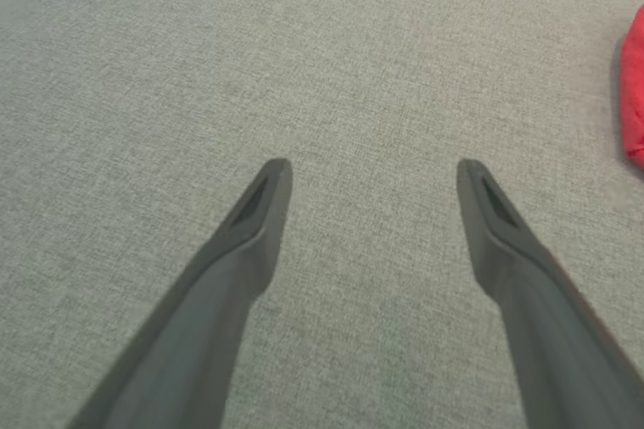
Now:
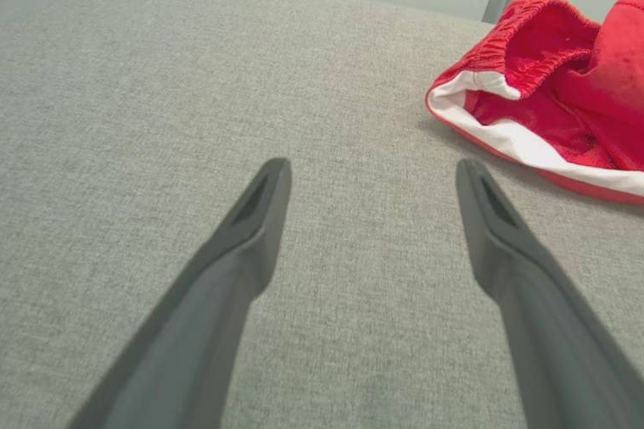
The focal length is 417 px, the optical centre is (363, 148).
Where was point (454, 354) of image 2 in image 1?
[631, 352]
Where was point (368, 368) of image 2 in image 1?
hidden
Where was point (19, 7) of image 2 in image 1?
out of view
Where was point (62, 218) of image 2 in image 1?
[226, 141]
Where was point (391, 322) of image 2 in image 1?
hidden
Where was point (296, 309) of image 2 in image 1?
[459, 272]
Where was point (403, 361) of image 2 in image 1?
hidden
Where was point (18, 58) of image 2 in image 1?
out of view
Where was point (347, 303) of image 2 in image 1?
hidden
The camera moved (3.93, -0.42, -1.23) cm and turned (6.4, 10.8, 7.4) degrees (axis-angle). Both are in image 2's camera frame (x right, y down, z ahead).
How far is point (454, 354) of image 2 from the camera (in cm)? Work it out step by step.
Match in image 1: (631, 352)
Lens distortion: small
With the camera's turn undone = (631, 352) rotated by (-6.4, -10.8, -7.4) degrees = (567, 358)
Parallax in x = 567 - 454 = 113 px
Pixels from centre = 567 - 363 = 204 px
Depth = (focal length × move right - pixels from centre × move ahead) / parallax = (417 × 3.93 - 204 × (-1.23)) / 113 = (1638.81 - (-250.92)) / 113 = 1889.73 / 113 = 16.7 cm
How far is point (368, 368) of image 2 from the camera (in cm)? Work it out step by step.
Match in image 1: hidden, so can't triangulate
Depth by eye ≈ 15.2 cm
